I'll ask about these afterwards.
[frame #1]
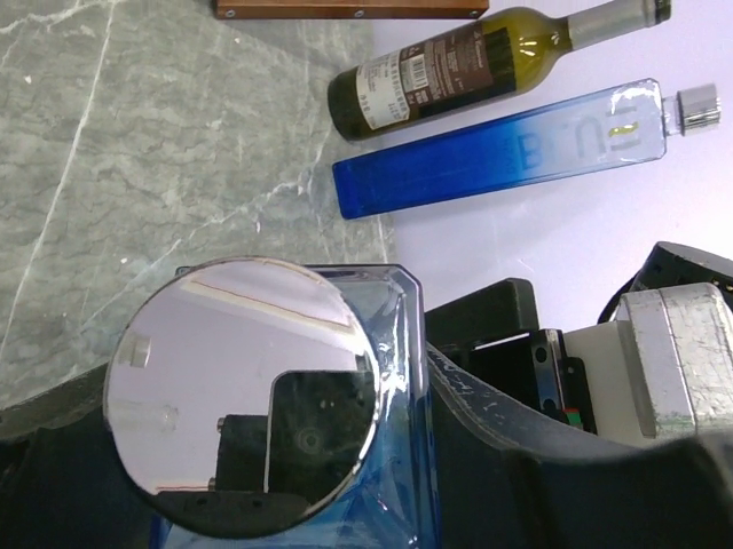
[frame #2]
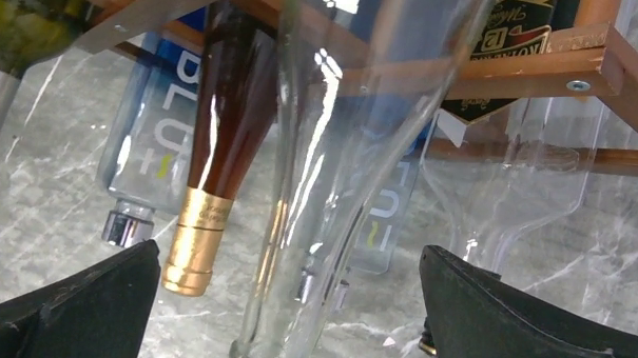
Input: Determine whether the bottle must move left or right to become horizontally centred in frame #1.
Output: left
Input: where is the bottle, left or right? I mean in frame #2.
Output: left
